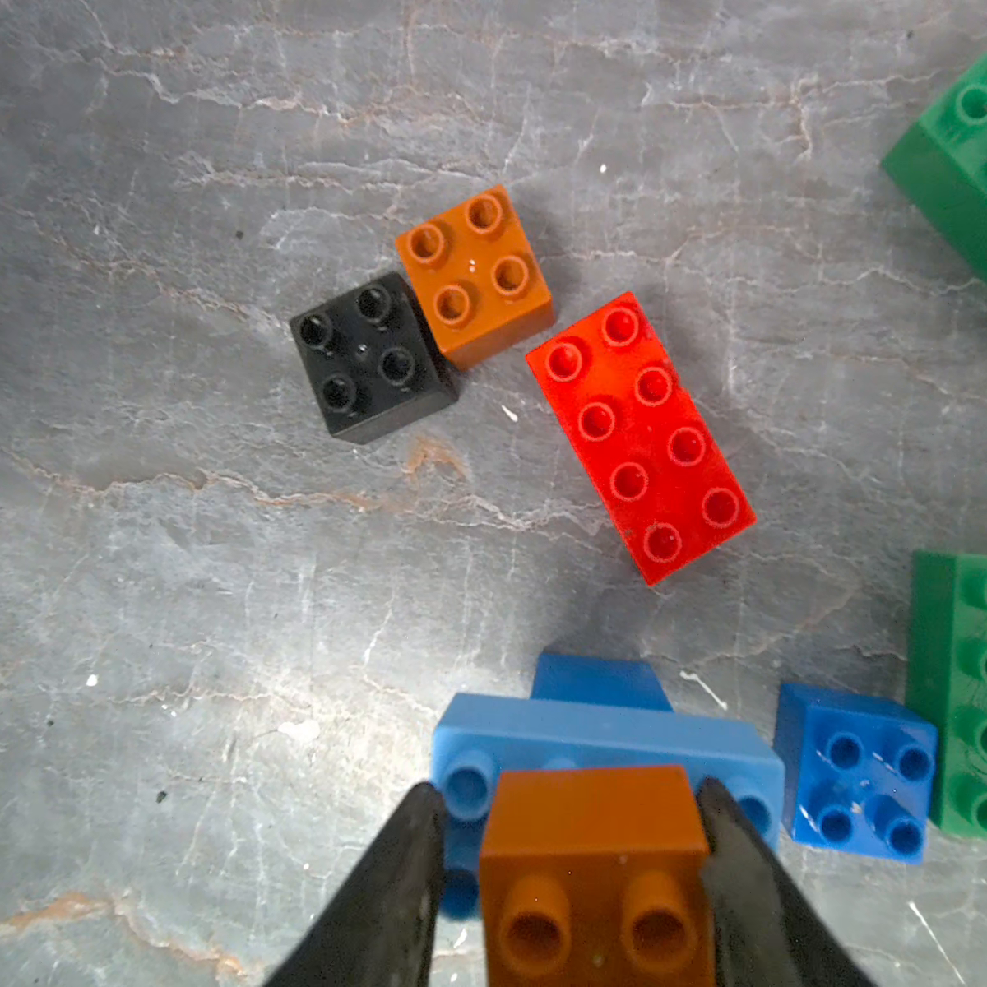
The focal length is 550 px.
Up or down in image to aim the jaws at the orange square at (474, 273)	up
Vertical gripper aim correction toward the black square at (373, 355) (wrist cam)	up
gripper nearer the blue square brick at (857, 773) vs the orange brick at (592, 820)	the orange brick
side shift to align with the black square at (373, 355)	52 millimetres to the left
jaw tip to the light blue oblong brick at (597, 735) distance	13 millimetres
the orange square at (474, 273) lateral displacement relative to the gripper	25 millimetres to the left
